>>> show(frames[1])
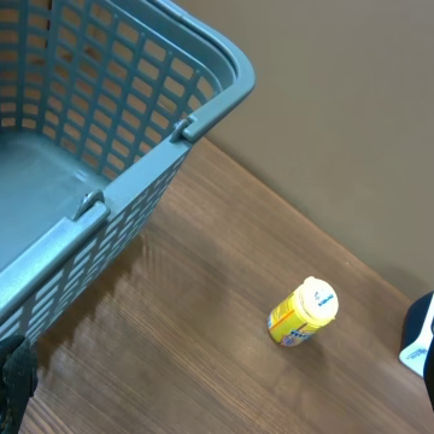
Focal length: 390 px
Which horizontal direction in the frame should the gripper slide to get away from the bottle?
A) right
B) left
B) left
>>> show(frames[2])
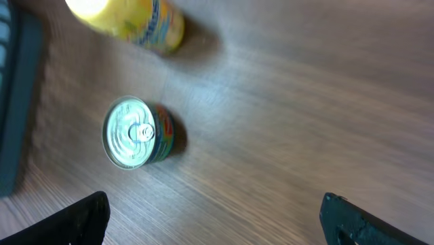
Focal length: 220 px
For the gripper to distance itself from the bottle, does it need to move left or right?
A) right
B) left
A) right
